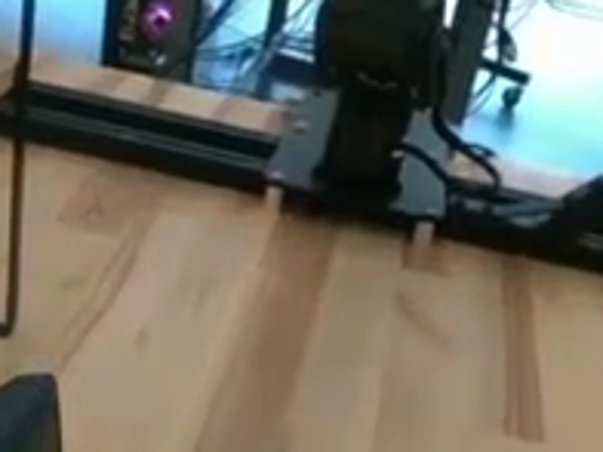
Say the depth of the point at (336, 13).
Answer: 65.3 cm
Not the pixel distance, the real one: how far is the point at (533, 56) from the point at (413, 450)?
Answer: 356.1 cm
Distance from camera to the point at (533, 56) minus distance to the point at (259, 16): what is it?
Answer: 70.7 cm
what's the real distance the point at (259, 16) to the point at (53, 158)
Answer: 252.9 cm
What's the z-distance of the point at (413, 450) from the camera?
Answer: 49.0 cm
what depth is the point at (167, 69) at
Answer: 214.8 cm
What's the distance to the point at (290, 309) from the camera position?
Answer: 58.6 cm
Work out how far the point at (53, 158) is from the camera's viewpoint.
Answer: 70.8 cm
